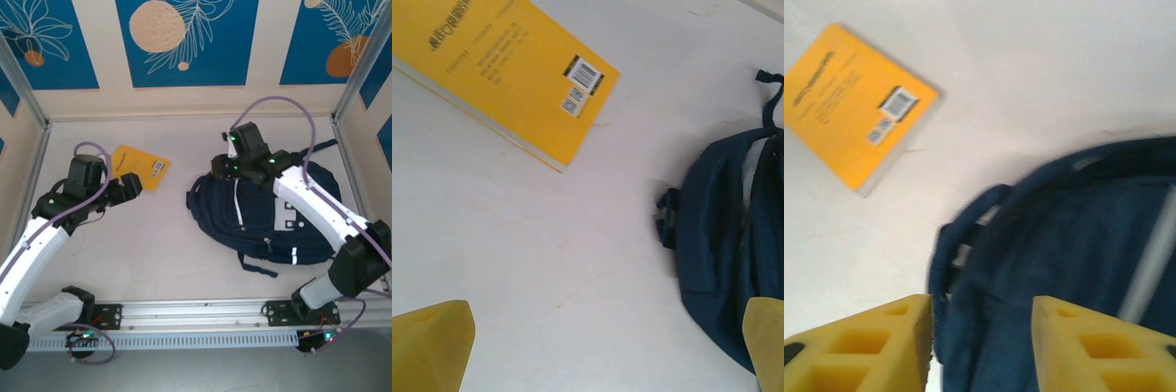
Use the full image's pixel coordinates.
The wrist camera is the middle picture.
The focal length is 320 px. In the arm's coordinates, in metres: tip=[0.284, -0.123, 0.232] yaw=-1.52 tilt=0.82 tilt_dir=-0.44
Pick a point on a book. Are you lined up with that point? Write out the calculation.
Book: pixel (493, 73)
Spot straight below the gripper: (497, 290)
Gap right in the image ≈ -0.022 m
Gap up in the image ≈ 0.198 m
Image right, in the arm's axes = (cos(yaw), sin(yaw)) = (cos(-1.52), sin(-1.52)) = (0.051, -0.999)
Image up, in the arm's axes = (-sin(yaw), cos(yaw)) = (0.999, 0.051)
Move = gap right · image right + gap up · image up = -0.022 · (0.051, -0.999) + 0.198 · (0.999, 0.051) = (0.197, 0.032) m
Target = tip + move = (0.284, -0.123) + (0.197, 0.032) = (0.481, -0.091) m
Length of the move = √(0.197² + 0.032²) = 0.200 m
Lined up (within 0.02 m)? 0.200 ≥ 0.02, so no
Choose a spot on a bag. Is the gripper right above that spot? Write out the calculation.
Bag: pixel (766, 236)
Spot straight below the gripper: (497, 290)
Gap right in the image ≈ 0.256 m
Gap up in the image ≈ 0.051 m
Image right, in the arm's axes = (cos(yaw), sin(yaw)) = (cos(-1.52), sin(-1.52)) = (0.051, -0.999)
Image up, in the arm's axes = (-sin(yaw), cos(yaw)) = (0.999, 0.051)
Move = gap right · image right + gap up · image up = 0.256 · (0.051, -0.999) + 0.051 · (0.999, 0.051) = (0.064, -0.253) m
Target = tip + move = (0.284, -0.123) + (0.064, -0.253) = (0.348, -0.376) m
Length of the move = √(0.064² + (-0.253)²) = 0.261 m
Lined up (within 0.02 m)? 0.261 ≥ 0.02, so no
